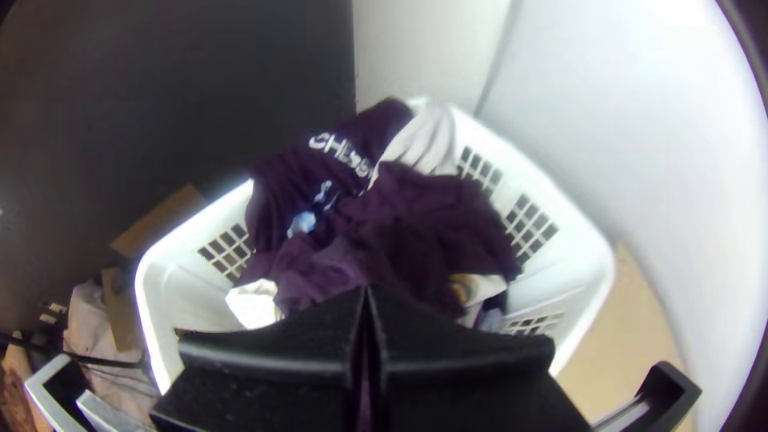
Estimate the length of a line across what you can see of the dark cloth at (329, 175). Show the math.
Actual size ≈ 11.0 cm
Endpoints: (304, 137), (344, 196)
Size in the image = √((344 - 304)² + (196 - 137)²) = 71 px
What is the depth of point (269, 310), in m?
0.334
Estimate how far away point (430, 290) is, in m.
0.311
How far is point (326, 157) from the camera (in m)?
0.389
